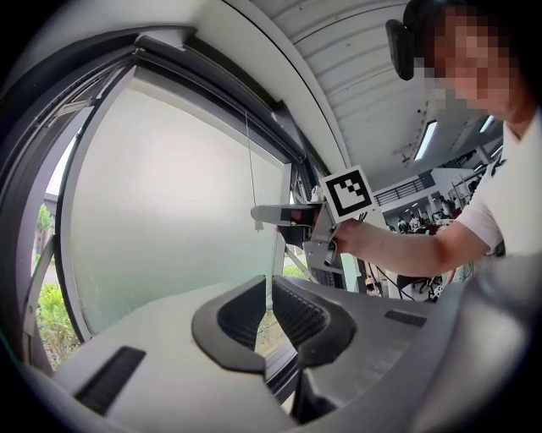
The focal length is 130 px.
In terms of distance to the camera, between pixel column 358, row 156 and pixel column 188, row 296 the larger belongs to pixel column 358, row 156.
The camera sees pixel column 225, row 114 at a depth of 36.5cm.
The camera's distance to pixel column 229, row 190 comes out to 45.1cm.
Along the camera's viewing axis, pixel column 167, row 271 is 28.8cm out.
Along the camera's viewing axis, pixel column 315, row 175 is 65.9cm out.
